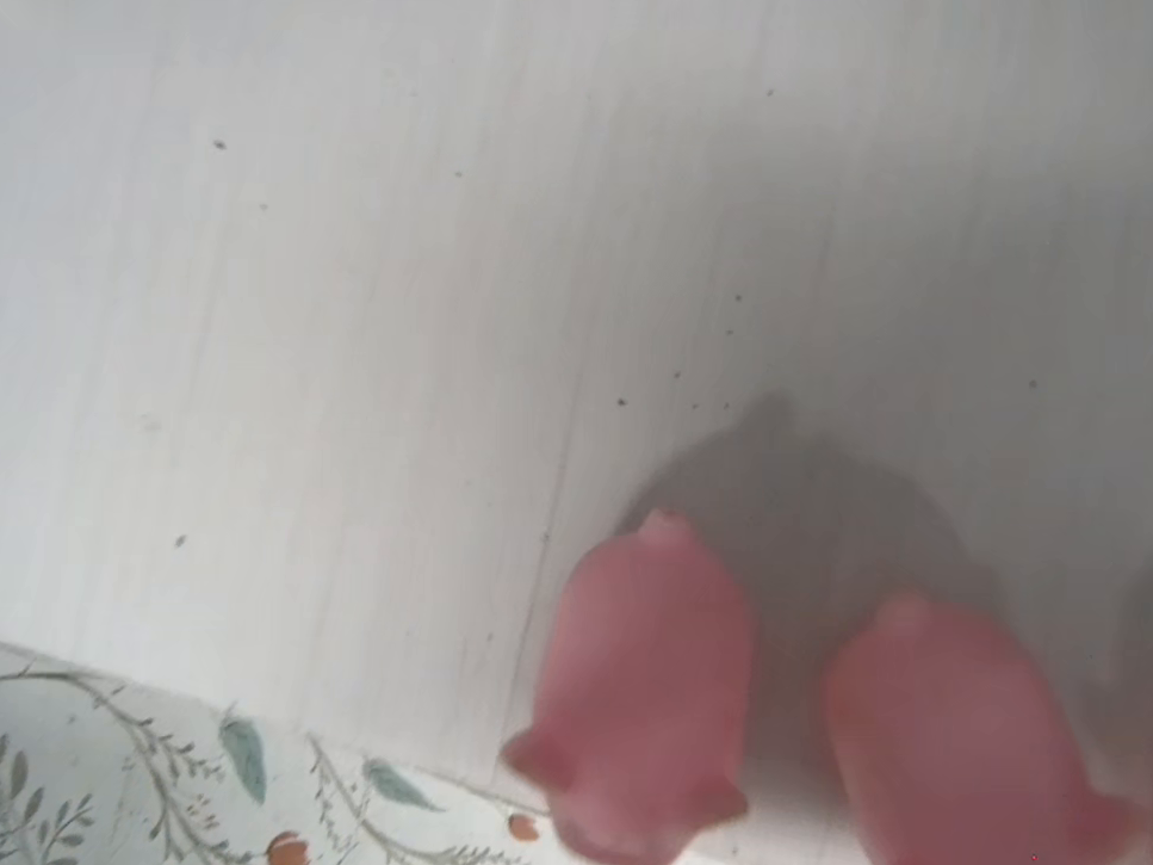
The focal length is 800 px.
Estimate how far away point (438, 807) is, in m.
0.20
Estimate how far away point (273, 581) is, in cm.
14.0
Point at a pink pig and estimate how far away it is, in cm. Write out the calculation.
Pixel: (627, 751)
Endpoints: (546, 655), (743, 728)
Size in pixels = √((743 − 546)² + (728 − 655)²) = 210 px
True size ≈ 2.9 cm
Distance = focal length × true size ÷ size in pixels = 800 × 2.9 ÷ 210 = 11.0 cm
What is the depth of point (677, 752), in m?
0.11
